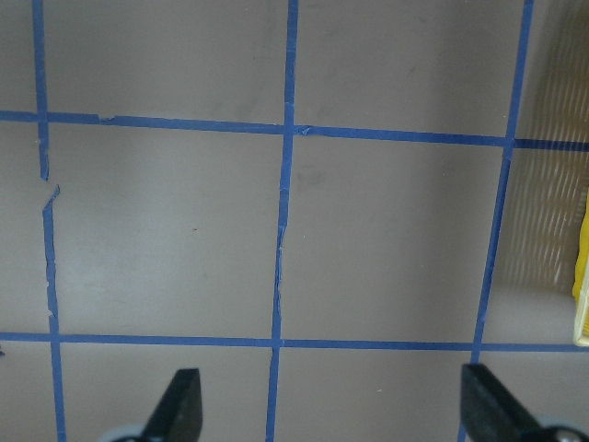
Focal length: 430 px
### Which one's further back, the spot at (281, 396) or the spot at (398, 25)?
spot at (281, 396)

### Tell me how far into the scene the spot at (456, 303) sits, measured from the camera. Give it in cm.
49.4

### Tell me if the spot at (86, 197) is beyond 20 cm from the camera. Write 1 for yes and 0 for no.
1

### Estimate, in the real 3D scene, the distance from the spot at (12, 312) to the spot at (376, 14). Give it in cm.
49.6

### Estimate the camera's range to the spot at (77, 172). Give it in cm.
43.8

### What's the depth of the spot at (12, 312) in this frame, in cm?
46.5

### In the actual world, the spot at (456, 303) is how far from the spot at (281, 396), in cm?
23.3

